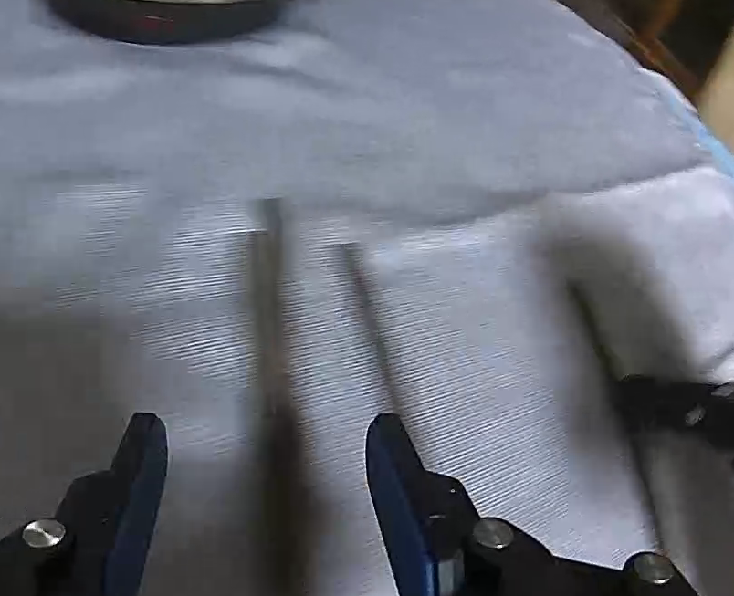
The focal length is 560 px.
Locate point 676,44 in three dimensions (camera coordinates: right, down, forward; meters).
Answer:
(1.283, -0.970, 1.827)

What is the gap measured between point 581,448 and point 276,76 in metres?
0.21

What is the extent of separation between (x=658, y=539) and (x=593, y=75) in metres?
0.34

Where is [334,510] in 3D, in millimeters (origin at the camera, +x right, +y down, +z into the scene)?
(-8, 61, 154)

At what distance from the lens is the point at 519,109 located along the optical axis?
30.8cm

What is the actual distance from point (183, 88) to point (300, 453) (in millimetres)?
169

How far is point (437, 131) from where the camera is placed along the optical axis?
0.878 feet

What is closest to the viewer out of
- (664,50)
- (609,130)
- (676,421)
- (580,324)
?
(676,421)

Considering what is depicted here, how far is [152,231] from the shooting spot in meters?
0.18

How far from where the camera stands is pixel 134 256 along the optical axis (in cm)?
17.6

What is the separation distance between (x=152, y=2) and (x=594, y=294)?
24.5cm

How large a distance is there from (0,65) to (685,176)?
0.42 m

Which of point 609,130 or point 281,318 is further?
point 609,130

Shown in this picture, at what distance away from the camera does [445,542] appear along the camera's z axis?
8.1cm

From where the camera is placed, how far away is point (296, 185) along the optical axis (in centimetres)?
21.7

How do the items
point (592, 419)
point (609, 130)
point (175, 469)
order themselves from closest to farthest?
1. point (175, 469)
2. point (592, 419)
3. point (609, 130)

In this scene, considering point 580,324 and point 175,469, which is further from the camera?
point 580,324

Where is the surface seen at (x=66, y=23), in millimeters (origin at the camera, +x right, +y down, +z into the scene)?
(-151, -146, 236)

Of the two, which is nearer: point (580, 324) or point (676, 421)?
point (676, 421)

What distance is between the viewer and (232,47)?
0.26 metres

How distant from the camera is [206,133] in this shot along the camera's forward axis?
21.8 cm

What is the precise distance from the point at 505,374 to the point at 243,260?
0.10 metres

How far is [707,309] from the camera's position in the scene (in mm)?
270
